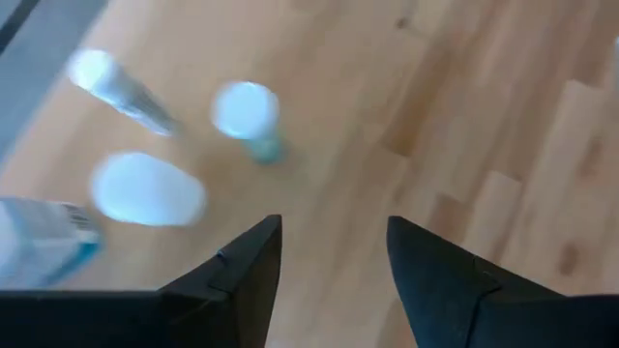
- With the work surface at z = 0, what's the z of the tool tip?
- Approximately 23.4 cm
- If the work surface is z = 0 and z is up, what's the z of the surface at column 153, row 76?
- Approximately 14.9 cm
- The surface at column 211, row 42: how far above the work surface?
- Approximately 14.9 cm
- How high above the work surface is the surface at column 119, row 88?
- Approximately 21.0 cm
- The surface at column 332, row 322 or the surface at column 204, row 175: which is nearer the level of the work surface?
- The surface at column 332, row 322
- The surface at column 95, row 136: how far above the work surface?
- Approximately 14.9 cm
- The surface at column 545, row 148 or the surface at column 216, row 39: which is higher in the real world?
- The surface at column 216, row 39
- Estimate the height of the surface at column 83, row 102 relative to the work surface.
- Approximately 14.9 cm
